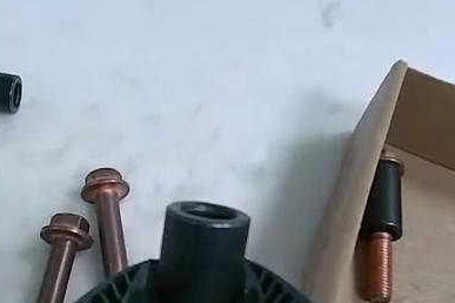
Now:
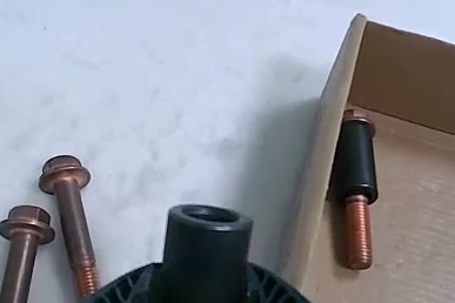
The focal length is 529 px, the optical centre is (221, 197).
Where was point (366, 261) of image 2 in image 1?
[385, 296]
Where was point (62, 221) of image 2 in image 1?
[101, 230]
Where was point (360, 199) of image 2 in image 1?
[384, 236]
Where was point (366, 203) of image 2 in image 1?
[390, 240]
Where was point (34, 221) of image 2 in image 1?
[75, 229]
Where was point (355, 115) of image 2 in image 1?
[386, 155]
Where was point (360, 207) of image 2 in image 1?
[384, 244]
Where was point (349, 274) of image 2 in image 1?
out of view
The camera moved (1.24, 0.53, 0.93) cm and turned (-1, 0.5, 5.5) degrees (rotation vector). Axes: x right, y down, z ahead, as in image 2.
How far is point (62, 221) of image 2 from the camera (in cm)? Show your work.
Match in image 1: (101, 230)
Lens distortion: small
Corrected for the turn = (101, 230) rotated by (1, -0.5, -5.5) degrees = (100, 232)
Disparity in x = 100 − 62 = 38 px
Pixels from centre = 100 − 221 = -121 px
Depth = (focal length × move right − pixels from centre × move ahead) / disparity = (529 × 1.24 − (-121) × 0.93) / 38 = (655.96 − (-112.53)) / 38 = 768.49 / 38 = 20.2 cm
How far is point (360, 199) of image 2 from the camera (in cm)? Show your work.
Match in image 1: (384, 236)
Lens distortion: small
Corrected for the turn = (384, 236) rotated by (1, -0.5, -5.5) degrees = (381, 211)
Disparity in x = 381 − 360 = 21 px
Pixels from centre = 381 − 221 = 160 px
Depth = (focal length × move right − pixels from centre × move ahead) / disparity = (529 × 1.24 − 160 × 0.93) / 21 = (655.96 − 148.8) / 21 = 507.16 / 21 = 24.2 cm
